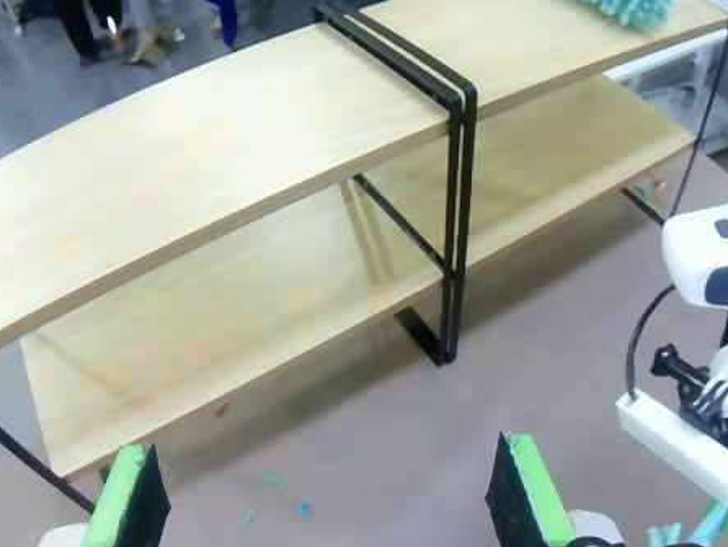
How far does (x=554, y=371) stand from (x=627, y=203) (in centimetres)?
31.8

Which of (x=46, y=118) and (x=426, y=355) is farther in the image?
(x=46, y=118)

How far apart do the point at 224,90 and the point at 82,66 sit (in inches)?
106.62

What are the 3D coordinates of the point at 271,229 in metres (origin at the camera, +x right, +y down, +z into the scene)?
(-0.096, -0.046, 0.614)

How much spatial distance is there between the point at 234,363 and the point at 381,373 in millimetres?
215

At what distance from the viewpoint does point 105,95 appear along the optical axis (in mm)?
2439

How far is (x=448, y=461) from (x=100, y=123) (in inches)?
18.65

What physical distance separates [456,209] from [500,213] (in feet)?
0.45

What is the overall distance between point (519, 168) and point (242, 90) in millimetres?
330

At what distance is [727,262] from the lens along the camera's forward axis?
237mm

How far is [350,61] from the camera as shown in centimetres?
47.9

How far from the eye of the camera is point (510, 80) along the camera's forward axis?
441 mm

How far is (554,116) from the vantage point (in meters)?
0.70

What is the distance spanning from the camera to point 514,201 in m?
0.61

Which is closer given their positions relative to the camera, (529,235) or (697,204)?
(529,235)

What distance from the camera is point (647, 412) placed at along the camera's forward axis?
25.6cm

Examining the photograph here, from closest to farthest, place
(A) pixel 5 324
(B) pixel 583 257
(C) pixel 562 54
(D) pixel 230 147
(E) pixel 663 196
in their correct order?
1. (A) pixel 5 324
2. (D) pixel 230 147
3. (C) pixel 562 54
4. (B) pixel 583 257
5. (E) pixel 663 196

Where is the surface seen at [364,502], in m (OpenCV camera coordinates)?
(0.003, 0.234, 0.580)

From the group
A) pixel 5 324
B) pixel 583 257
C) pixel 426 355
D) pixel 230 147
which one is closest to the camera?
pixel 5 324

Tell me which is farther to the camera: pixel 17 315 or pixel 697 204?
pixel 697 204

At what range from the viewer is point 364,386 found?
0.66m

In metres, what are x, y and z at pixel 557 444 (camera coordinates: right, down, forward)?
(0.213, 0.184, 0.606)

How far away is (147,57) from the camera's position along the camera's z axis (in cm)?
248.6
